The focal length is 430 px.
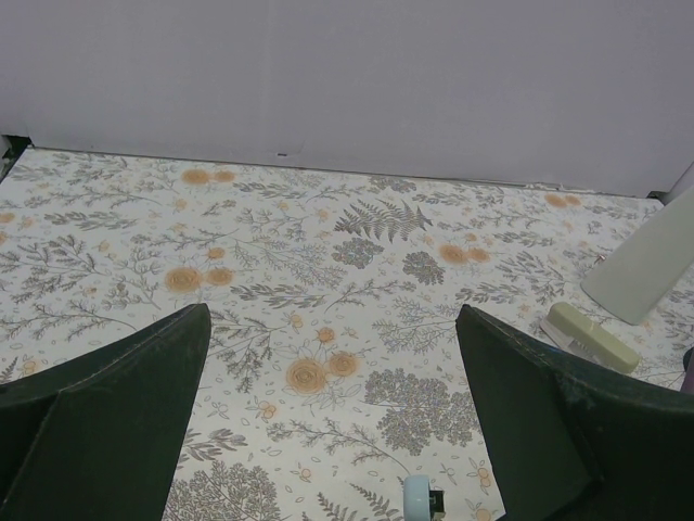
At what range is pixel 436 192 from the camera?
70.3 cm

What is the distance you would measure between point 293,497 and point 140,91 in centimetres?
55.8

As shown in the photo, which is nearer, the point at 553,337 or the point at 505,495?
the point at 505,495

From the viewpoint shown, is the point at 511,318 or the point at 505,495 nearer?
the point at 505,495

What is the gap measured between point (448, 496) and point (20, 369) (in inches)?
15.65

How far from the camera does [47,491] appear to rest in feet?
0.225

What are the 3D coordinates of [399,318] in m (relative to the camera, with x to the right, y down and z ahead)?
(0.071, 0.063, 0.498)

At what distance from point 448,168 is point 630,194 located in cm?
41.1

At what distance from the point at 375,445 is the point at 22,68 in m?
0.644

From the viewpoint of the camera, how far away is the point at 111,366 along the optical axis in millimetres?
89

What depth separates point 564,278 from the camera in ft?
1.988

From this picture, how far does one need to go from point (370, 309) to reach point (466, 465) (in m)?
0.190

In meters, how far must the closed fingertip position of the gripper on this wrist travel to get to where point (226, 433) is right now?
0.275

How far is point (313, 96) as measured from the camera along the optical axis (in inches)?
24.97

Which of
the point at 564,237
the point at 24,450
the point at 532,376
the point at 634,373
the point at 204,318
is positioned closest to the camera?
the point at 24,450

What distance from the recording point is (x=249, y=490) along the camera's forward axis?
0.343 meters

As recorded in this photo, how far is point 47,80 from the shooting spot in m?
0.571

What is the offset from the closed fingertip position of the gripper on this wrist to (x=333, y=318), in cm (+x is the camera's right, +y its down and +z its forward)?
(-0.4, 4.3, 33.3)

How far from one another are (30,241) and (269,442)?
36.4 centimetres

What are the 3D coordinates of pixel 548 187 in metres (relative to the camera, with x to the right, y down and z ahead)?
(0.390, -0.143, 0.787)

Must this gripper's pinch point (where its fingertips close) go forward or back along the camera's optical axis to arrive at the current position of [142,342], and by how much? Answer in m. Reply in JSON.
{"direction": "back", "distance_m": 0.045}

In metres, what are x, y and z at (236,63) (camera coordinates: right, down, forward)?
(-0.141, -0.279, 0.588)

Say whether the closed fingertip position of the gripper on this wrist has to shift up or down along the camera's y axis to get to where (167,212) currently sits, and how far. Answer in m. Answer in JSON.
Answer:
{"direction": "up", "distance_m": 0.087}

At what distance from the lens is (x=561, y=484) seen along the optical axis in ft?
0.272

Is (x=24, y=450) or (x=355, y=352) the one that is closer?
(x=24, y=450)

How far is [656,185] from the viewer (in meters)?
0.843

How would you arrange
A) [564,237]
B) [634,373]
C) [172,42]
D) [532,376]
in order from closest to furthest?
1. [532,376]
2. [634,373]
3. [172,42]
4. [564,237]
